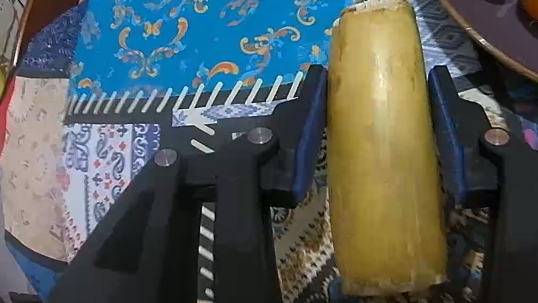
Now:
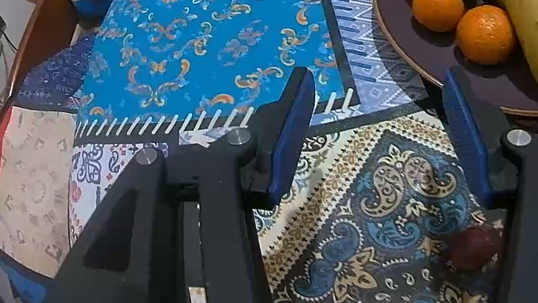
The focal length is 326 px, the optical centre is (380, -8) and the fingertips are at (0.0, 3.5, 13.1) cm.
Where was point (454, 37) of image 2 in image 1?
out of view
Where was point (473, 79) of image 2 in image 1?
out of view
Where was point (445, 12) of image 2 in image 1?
out of view
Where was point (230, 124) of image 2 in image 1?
[234, 100]
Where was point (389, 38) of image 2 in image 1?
out of view
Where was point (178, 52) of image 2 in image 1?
[175, 9]
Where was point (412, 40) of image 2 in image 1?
out of view
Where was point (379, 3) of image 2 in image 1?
out of view
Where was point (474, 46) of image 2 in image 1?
out of view
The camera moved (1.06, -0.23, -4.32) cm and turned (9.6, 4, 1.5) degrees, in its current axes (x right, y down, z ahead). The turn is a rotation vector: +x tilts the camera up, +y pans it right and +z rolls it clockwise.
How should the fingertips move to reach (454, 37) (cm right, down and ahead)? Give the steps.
In image 1: out of view, so can't triangulate
Depth by eye ~ 21.0 cm
Right of the camera ~ 4.9 cm
Down from the camera ~ 3.0 cm
Offset = (right, down, depth) - fingertips = (4.9, 3.0, 21.0) - (0.0, 3.5, 13.1) = (4.9, -0.5, 7.9) cm
Between the fingers? no
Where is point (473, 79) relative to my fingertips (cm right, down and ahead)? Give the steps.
In image 1: out of view, so can't triangulate
Depth by eye ~ 18.1 cm
Right of the camera ~ 5.5 cm
Down from the camera ~ 5.1 cm
Offset = (right, down, depth) - fingertips = (5.5, 5.1, 18.1) - (0.0, 3.5, 13.1) = (5.5, 1.6, 5.0) cm
Between the fingers? no
